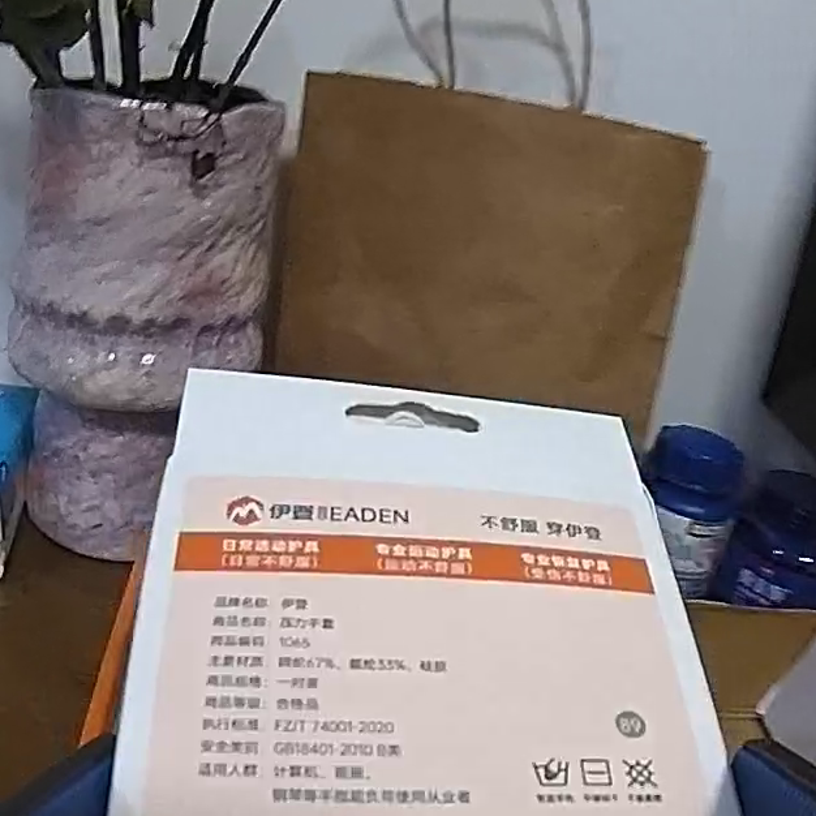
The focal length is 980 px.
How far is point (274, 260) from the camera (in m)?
0.505
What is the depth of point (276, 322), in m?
0.514
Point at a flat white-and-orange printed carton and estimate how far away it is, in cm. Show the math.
Pixel: (408, 684)
Endpoints: (125, 685), (722, 743)
Size in the image = √((722 - 125)² + (743 - 685)²) = 600 px
True size ≈ 9.0 cm
Distance = focal length × true size / size in the image = 980 × 9.0 / 600 = 14.7 cm
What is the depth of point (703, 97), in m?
0.490
